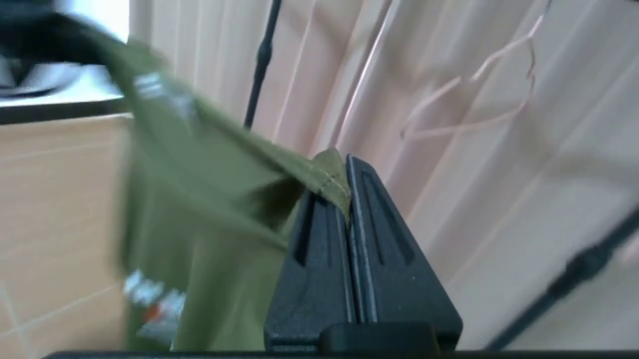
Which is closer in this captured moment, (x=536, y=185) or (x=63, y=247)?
(x=536, y=185)

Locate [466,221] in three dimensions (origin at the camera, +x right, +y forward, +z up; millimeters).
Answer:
(373, 808, -108)

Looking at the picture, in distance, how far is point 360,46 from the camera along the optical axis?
0.801 metres

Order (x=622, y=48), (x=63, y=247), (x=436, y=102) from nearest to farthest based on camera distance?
(x=622, y=48) < (x=436, y=102) < (x=63, y=247)

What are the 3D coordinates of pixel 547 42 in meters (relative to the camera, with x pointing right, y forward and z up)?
(0.431, 0.603, 0.254)

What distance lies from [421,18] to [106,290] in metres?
1.144

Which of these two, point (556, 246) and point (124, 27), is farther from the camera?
point (124, 27)

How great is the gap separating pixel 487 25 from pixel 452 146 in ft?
0.846

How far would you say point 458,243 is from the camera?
0.841 meters

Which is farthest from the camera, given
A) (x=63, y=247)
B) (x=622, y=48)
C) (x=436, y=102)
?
(x=63, y=247)

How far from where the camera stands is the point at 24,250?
1021mm

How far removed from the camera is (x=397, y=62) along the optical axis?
76.4cm

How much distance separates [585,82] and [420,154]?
338 mm

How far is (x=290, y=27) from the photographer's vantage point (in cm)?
88.5

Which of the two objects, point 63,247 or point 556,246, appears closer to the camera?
point 556,246

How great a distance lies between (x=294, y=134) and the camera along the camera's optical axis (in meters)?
1.004

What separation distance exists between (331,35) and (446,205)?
51.6 cm

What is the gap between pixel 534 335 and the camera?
0.831 meters

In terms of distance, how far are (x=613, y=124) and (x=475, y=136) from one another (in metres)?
0.232

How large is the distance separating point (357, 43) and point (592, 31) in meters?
0.456

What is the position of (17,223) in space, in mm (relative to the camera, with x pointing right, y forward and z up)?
(-1000, 1085, -153)

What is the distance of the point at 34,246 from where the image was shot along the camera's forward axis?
104.1cm

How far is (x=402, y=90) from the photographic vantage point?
786 mm
